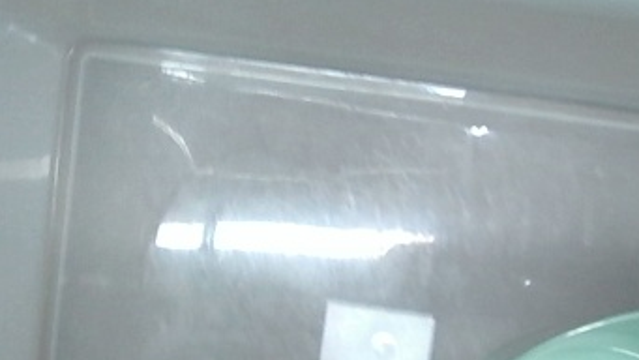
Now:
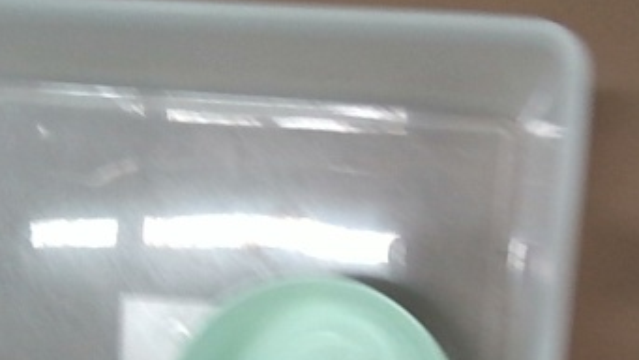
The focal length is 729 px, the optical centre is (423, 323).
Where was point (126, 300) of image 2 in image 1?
[333, 307]
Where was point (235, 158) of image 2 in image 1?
[471, 159]
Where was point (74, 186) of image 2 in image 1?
[285, 176]
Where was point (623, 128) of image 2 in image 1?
out of view
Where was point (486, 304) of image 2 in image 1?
out of view
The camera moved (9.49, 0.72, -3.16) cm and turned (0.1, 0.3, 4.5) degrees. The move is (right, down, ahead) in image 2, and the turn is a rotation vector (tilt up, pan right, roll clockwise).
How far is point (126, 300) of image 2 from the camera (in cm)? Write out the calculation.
Match in image 1: (333, 307)
Lens distortion: small
Without the rotation = (333, 307) rotated by (-0.1, -0.3, -4.5) degrees = (328, 316)
Disparity in x = 328 - 126 = 202 px
Pixels from centre = 328 - 423 = -95 px
Depth = (focal length × move right - pixels from centre × move ahead) / disparity = (729 × 9.49 - (-95) × (-3.16)) / 202 = (6918.21 - 300.2) / 202 = 6618.01 / 202 = 32.8 cm
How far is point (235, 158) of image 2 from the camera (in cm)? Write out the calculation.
Match in image 1: (471, 159)
Lens distortion: small
Without the rotation = (471, 159) rotated by (-0.1, -0.3, -4.5) degrees = (454, 157)
Disparity in x = 454 - 235 = 219 px
Pixels from centre = 454 - 423 = 31 px
Depth = (focal length × move right - pixels from centre × move ahead) / disparity = (729 × 9.49 - 31 × (-3.16)) / 219 = (6918.21 - (-97.96)) / 219 = 7016.17 / 219 = 32.0 cm
